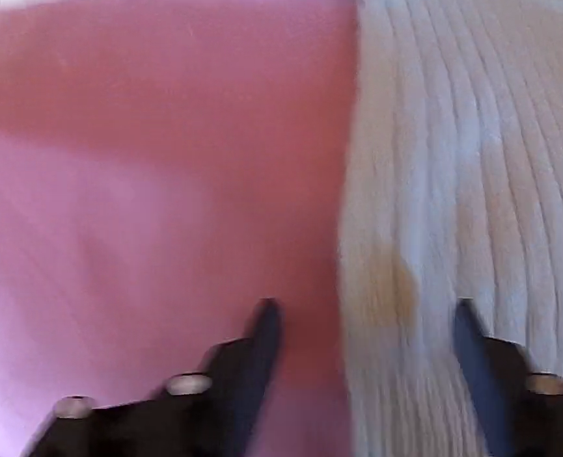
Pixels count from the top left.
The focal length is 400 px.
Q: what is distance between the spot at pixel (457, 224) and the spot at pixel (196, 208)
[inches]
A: 4.7 inches.
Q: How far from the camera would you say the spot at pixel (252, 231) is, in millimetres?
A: 174 millimetres.
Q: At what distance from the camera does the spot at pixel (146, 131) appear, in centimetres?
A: 19.5 centimetres.
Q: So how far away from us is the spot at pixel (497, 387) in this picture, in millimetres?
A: 76 millimetres.
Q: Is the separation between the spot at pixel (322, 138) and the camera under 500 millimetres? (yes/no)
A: Yes.
